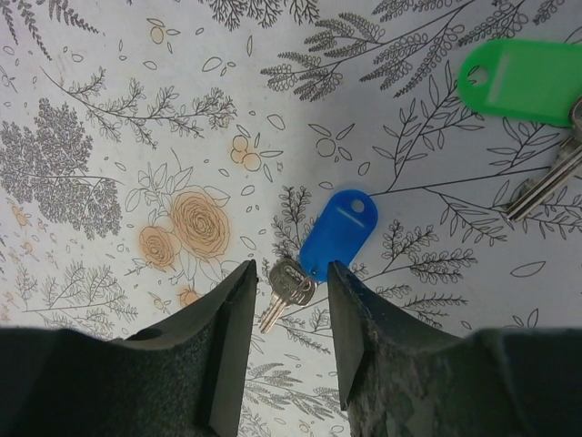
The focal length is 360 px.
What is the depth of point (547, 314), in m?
0.131
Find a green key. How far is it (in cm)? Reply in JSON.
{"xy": [532, 84], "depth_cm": 10.8}
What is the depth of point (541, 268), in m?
0.126
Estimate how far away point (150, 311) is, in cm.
23.9
